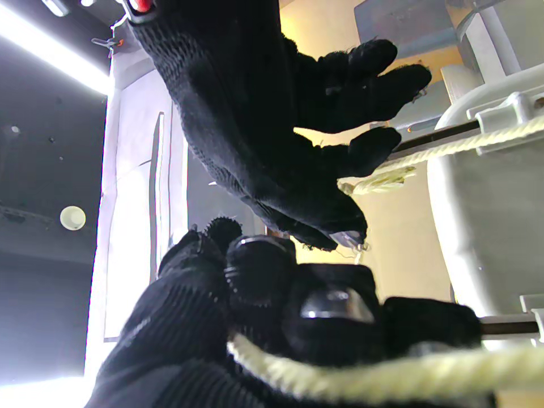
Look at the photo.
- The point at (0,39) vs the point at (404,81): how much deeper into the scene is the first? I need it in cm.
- 161.7 centimetres
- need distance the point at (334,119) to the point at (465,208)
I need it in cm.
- 9.9 centimetres
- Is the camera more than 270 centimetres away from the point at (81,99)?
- nope
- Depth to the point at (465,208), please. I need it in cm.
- 19.5 centimetres
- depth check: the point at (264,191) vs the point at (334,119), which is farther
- the point at (334,119)
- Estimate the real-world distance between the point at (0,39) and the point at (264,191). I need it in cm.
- 248.1 centimetres
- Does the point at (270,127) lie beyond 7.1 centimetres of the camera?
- yep
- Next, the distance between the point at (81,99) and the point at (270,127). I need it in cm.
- 248.2 centimetres
